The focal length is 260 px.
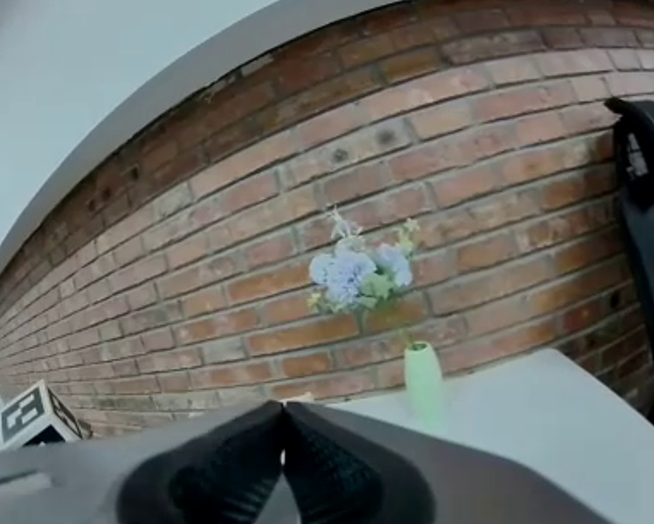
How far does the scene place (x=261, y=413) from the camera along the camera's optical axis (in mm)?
93

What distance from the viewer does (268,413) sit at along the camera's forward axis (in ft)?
0.309

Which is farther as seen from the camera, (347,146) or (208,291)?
(208,291)

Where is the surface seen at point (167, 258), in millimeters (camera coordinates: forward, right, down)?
(515, -357, -10)

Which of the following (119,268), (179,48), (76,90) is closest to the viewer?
(179,48)

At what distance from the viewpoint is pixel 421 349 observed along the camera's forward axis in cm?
36.4

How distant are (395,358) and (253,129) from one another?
1.677 ft

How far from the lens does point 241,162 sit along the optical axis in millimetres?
468

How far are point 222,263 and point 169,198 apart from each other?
19.8 cm

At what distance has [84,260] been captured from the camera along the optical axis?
56.1cm

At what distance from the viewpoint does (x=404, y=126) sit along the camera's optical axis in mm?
425

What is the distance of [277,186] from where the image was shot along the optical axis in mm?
466

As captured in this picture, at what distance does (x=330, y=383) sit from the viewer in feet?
1.618

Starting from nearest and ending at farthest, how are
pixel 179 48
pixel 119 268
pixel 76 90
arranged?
pixel 179 48 → pixel 76 90 → pixel 119 268

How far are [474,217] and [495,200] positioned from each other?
0.049 m

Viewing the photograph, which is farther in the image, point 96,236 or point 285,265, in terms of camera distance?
point 96,236

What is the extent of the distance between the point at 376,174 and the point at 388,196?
43 millimetres

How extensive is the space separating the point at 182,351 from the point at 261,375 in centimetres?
20.8

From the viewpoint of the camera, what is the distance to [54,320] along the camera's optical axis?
623 millimetres

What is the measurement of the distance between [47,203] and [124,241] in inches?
11.56

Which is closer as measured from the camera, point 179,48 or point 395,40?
point 179,48

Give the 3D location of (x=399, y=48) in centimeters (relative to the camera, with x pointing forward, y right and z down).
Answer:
(40.5, 14.5, -38.9)

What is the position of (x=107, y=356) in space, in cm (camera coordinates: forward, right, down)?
(58.6, -65.5, 28.7)
